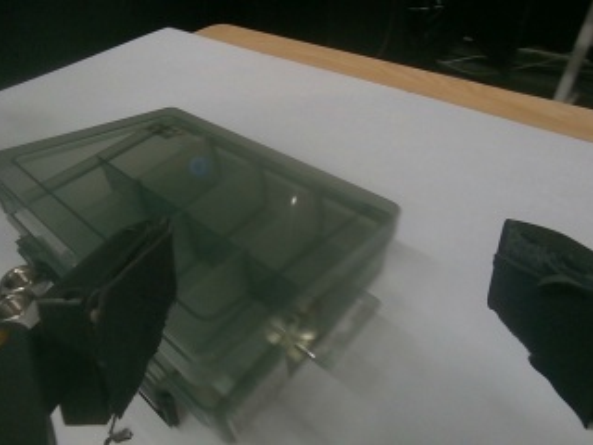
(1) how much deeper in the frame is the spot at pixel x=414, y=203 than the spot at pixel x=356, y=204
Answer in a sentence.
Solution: Measured from the camera, the spot at pixel x=414, y=203 sits behind the spot at pixel x=356, y=204 by 0.055 m.
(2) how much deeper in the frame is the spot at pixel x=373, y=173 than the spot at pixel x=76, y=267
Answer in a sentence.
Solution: Measured from the camera, the spot at pixel x=373, y=173 sits behind the spot at pixel x=76, y=267 by 0.234 m.
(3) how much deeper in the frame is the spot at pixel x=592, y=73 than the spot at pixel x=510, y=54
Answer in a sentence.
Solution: Measured from the camera, the spot at pixel x=592, y=73 sits behind the spot at pixel x=510, y=54 by 0.247 m.
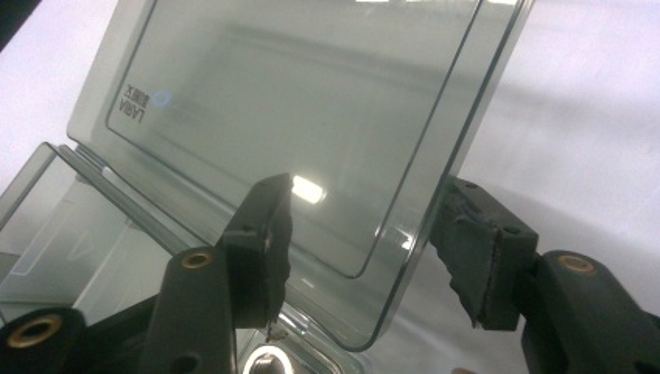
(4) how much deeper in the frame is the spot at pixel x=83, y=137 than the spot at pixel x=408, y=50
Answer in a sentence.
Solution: Measured from the camera, the spot at pixel x=83, y=137 sits behind the spot at pixel x=408, y=50 by 0.085 m.
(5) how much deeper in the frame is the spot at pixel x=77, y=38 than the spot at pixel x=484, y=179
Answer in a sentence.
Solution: Measured from the camera, the spot at pixel x=77, y=38 sits behind the spot at pixel x=484, y=179 by 0.182 m.
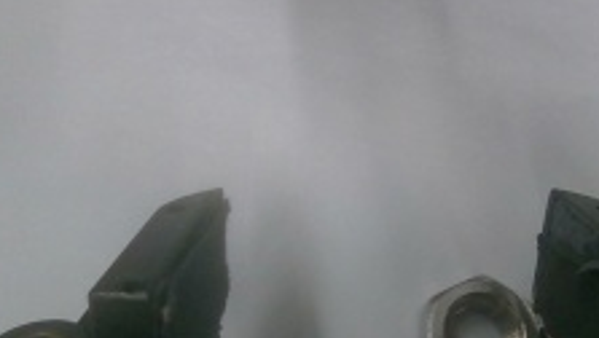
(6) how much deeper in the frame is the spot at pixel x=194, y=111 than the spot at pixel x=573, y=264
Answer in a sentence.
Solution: Measured from the camera, the spot at pixel x=194, y=111 sits behind the spot at pixel x=573, y=264 by 0.059 m.
